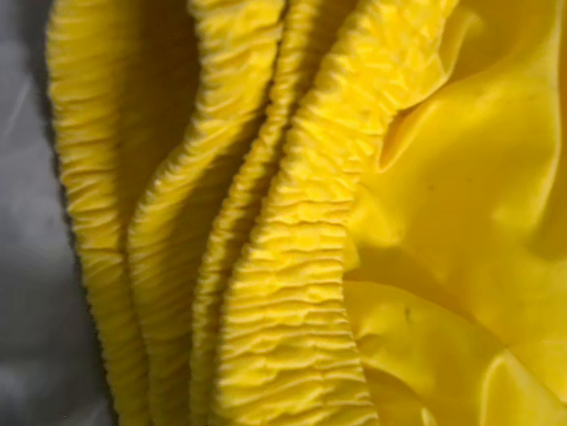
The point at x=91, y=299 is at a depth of 9.5 cm.
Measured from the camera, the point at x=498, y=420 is 13.3 cm away.
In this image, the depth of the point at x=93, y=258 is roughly 9.3 cm.
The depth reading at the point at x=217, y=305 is 8.5 cm.
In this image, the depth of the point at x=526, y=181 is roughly 13.7 cm.
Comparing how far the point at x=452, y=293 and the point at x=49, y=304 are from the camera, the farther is the point at x=452, y=293.
